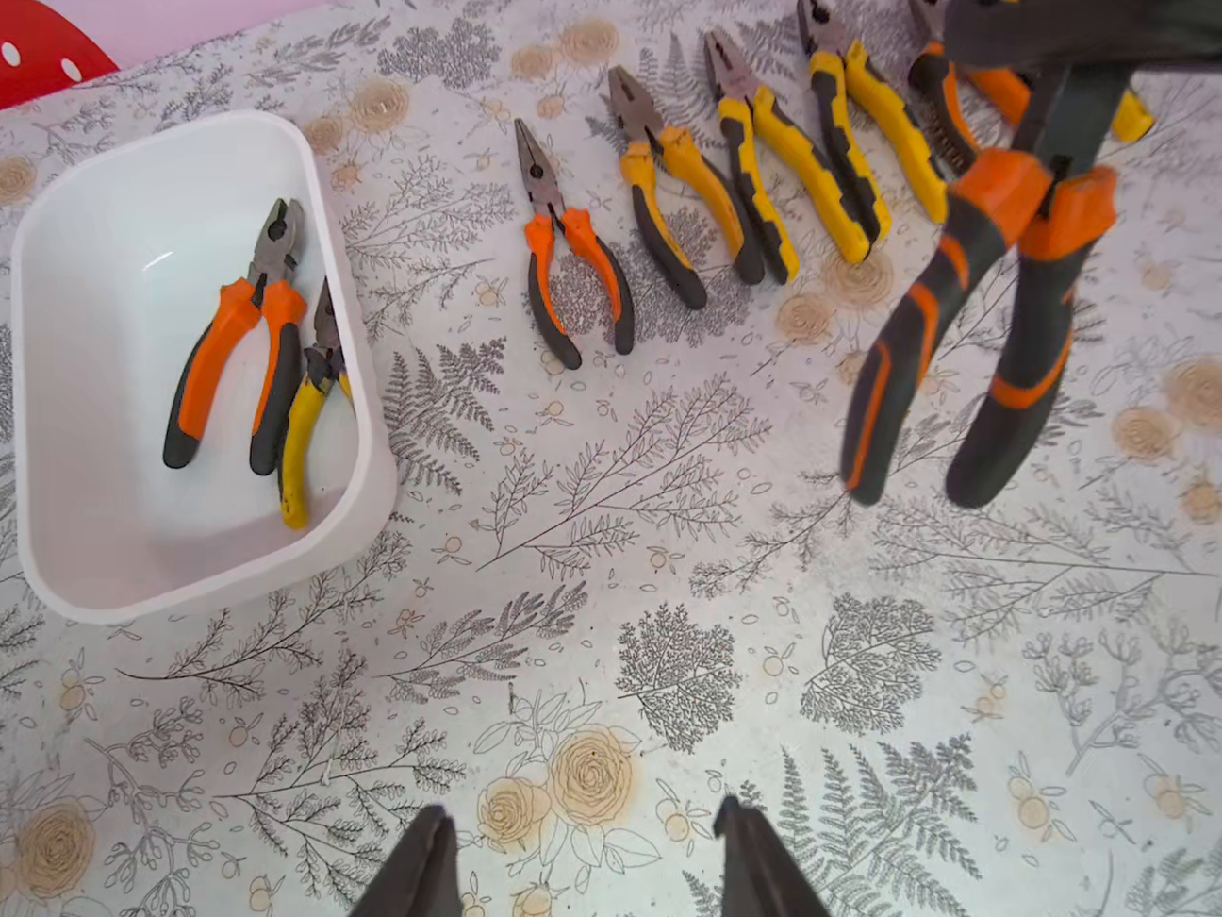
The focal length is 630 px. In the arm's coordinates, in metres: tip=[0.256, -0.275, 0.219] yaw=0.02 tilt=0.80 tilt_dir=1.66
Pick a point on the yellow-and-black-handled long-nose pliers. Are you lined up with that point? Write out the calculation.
Yellow-and-black-handled long-nose pliers: pixel (751, 111)
Spot straight below the gripper: (637, 744)
Error right in the picture ≈ 0.071 m
Error up in the picture ≈ 0.316 m
Picture right, in the arm's axes = (cos(yaw), sin(yaw)) = (cos(0.02), sin(0.02)) = (1.000, 0.020)
Picture up, in the arm's axes = (-sin(yaw), cos(yaw)) = (-0.020, 1.000)
Move = error right × picture right + error up × picture up = 0.071 × (1.000, 0.020) + 0.316 × (-0.020, 1.000) = (0.065, 0.317) m
New position = tip + move = (0.256, -0.275) + (0.065, 0.317) = (0.321, 0.042) m
Length of the move = √(0.065² + 0.317²) = 0.324 m
Lined up (within 0.02 m)? 0.324 ≥ 0.02, so no
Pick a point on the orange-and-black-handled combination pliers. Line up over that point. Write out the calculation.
Orange-and-black-handled combination pliers: pixel (260, 296)
Spot straight below the gripper: (637, 744)
Error right in the picture ≈ -0.209 m
Error up in the picture ≈ 0.219 m
Picture right, in the arm's axes = (cos(yaw), sin(yaw)) = (cos(0.02), sin(0.02)) = (1.000, 0.020)
Picture up, in the arm's axes = (-sin(yaw), cos(yaw)) = (-0.020, 1.000)
Move = error right × picture right + error up × picture up = -0.209 × (1.000, 0.020) + 0.219 × (-0.020, 1.000) = (-0.213, 0.215) m
New position = tip + move = (0.256, -0.275) + (-0.213, 0.215) = (0.043, -0.060) m
Length of the move = √((-0.213)² + 0.215²) = 0.303 m
Lined up already (within 0.02 m)? 0.303 ≥ 0.02, so no
